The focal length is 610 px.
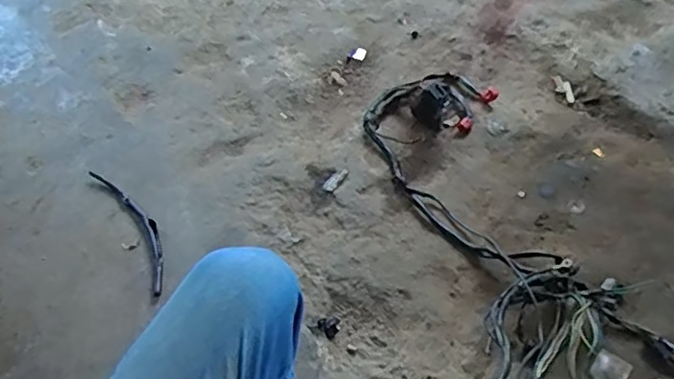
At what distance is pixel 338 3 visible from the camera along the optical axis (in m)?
1.324

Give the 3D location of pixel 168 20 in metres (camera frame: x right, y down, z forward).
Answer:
(-0.361, -0.361, 1.302)

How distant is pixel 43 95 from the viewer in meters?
1.162

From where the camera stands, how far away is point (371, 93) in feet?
3.852

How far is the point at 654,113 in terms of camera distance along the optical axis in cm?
110.1

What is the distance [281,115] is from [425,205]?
338 mm

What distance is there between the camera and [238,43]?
1.256 m

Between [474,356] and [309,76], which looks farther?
[309,76]

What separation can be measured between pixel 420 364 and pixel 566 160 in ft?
1.484

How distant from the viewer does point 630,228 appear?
97.9cm

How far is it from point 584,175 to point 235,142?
24.21 inches

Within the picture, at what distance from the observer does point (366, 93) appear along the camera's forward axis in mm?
1180

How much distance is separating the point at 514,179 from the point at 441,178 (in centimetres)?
12.3

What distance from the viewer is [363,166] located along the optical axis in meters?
1.063

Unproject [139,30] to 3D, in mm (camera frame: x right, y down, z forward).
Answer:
(-412, -332, 1271)

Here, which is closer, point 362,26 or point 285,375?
point 285,375

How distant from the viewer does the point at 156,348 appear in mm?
495

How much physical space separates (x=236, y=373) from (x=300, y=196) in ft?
1.839

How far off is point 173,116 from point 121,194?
194 mm

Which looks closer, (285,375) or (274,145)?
(285,375)

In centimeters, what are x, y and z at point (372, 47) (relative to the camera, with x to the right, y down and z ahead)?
(7.3, -29.1, 125.2)

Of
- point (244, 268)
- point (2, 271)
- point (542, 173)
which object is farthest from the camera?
point (542, 173)

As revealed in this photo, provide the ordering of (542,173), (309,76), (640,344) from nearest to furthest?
(640,344), (542,173), (309,76)
